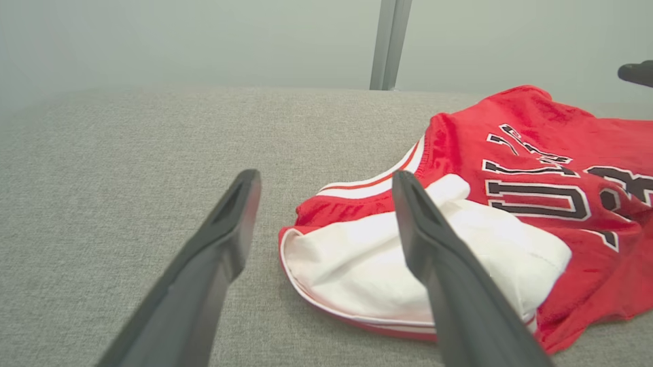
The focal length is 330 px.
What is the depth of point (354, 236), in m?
0.20
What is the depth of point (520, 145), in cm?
26.6
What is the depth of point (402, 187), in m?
0.10
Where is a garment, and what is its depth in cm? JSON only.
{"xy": [598, 179], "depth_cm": 21.9}
